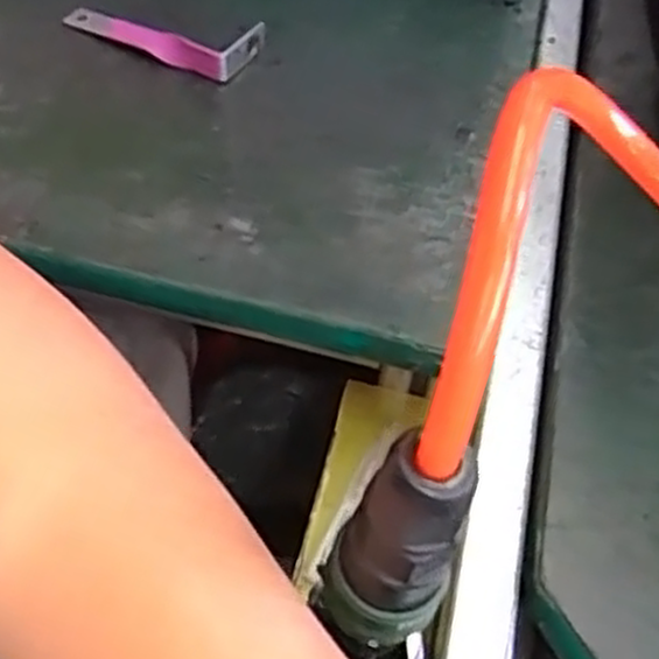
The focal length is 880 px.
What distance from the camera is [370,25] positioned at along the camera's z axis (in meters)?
0.50

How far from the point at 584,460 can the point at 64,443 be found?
0.20 meters

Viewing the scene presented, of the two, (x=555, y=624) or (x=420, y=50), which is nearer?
(x=555, y=624)

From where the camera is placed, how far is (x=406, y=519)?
7.03 inches

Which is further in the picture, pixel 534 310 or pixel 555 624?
pixel 534 310

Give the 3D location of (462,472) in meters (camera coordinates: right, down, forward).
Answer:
(0.025, 0.027, 0.170)

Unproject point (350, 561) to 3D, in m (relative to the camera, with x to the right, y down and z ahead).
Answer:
(0.004, 0.051, 0.199)

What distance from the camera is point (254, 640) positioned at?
0.581ft

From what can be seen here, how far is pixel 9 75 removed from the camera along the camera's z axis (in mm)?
444

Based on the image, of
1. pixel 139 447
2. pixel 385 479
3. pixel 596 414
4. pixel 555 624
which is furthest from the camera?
pixel 596 414

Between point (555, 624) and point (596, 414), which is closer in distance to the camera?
point (555, 624)

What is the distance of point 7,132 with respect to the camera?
416 millimetres

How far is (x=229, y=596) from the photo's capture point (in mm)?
183

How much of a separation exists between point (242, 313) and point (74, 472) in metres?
0.18

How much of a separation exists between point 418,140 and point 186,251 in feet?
0.44

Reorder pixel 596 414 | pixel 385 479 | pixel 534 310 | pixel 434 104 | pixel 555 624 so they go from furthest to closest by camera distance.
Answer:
pixel 434 104
pixel 534 310
pixel 596 414
pixel 555 624
pixel 385 479

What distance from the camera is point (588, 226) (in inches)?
15.76

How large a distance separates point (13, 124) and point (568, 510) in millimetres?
306

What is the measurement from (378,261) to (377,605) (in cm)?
20.3

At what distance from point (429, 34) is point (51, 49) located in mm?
209

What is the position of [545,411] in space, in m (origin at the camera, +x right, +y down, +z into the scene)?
(0.083, 0.031, 0.345)

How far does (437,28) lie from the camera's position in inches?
19.68

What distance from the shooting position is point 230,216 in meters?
0.40
